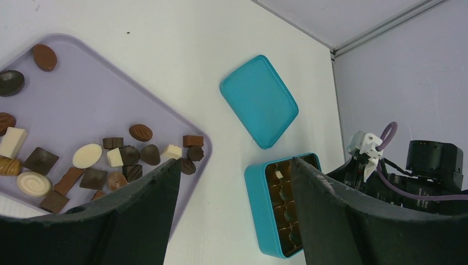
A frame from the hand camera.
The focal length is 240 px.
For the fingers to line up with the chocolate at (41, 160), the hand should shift 23.7 cm left.
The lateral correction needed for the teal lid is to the right.
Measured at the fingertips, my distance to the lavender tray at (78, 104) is 30.4 cm.
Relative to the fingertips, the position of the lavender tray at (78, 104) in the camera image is higher.
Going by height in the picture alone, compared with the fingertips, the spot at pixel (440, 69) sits higher.
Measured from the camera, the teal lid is 56.4 cm away.
